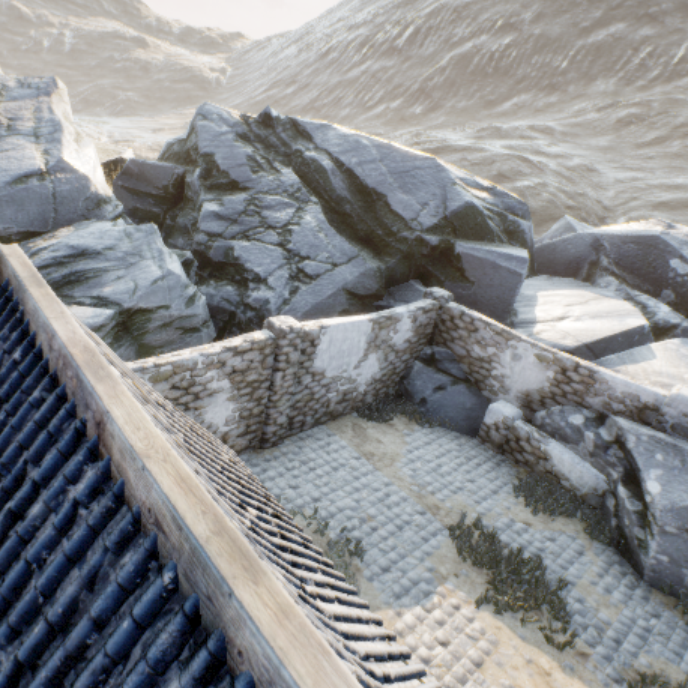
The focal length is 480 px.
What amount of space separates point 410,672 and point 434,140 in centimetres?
5116

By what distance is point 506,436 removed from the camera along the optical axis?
44.2 ft

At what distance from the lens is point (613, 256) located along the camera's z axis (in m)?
20.3

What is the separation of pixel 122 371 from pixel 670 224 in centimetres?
2234

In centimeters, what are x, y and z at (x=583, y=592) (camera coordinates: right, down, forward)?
(454, 474, 1013)

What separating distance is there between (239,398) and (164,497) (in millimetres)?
8626

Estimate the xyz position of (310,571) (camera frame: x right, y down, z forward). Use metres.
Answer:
(-0.35, 2.17, 4.76)

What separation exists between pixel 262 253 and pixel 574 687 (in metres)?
12.3

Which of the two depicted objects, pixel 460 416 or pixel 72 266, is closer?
pixel 72 266

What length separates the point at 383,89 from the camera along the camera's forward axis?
3063 inches

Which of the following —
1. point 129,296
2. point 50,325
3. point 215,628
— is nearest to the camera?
point 215,628

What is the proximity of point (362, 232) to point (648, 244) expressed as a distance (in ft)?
36.6

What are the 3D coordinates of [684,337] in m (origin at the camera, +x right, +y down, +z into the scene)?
(10.90, -0.30, 16.84)

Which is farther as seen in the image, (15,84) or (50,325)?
(15,84)

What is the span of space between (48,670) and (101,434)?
998 millimetres

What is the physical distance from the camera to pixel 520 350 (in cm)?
1353

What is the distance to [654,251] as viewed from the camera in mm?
19458

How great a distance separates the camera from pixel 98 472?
2355 mm

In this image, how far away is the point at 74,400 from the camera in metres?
2.70

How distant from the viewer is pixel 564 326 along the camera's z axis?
1608 cm

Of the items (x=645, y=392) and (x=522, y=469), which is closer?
(x=645, y=392)

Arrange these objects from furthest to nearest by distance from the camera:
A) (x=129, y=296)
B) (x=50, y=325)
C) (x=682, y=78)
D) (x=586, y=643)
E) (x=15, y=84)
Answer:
(x=682, y=78) > (x=15, y=84) > (x=129, y=296) > (x=586, y=643) > (x=50, y=325)

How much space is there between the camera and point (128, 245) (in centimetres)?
1366
